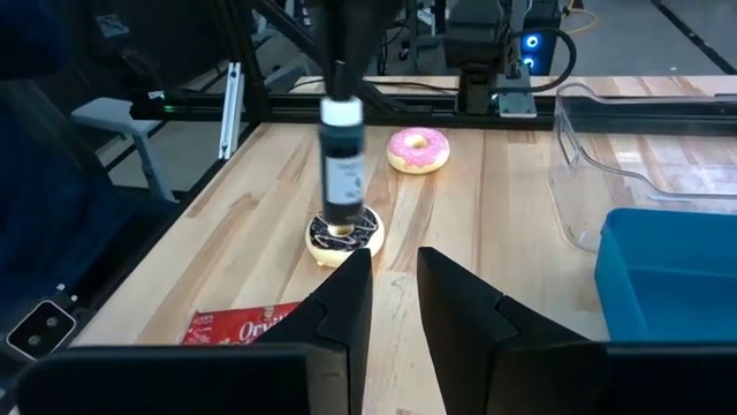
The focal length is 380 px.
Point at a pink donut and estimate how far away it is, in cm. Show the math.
Position in the image: (418, 144)
Endpoints: (387, 148), (448, 148)
Size in pixels = 448 − 387 = 61 px
True size ≈ 8.0 cm
Distance = focal length × true size / size in pixels = 380 × 8.0 / 61 = 49.8 cm
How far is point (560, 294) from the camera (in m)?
0.339
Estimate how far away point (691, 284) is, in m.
0.331
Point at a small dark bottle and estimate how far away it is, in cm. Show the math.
Position in the image: (341, 113)
Endpoints: (321, 161), (363, 161)
Size in pixels = 363 − 321 = 42 px
True size ≈ 3.0 cm
Distance = focal length × true size / size in pixels = 380 × 3.0 / 42 = 27.1 cm
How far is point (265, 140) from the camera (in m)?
0.603
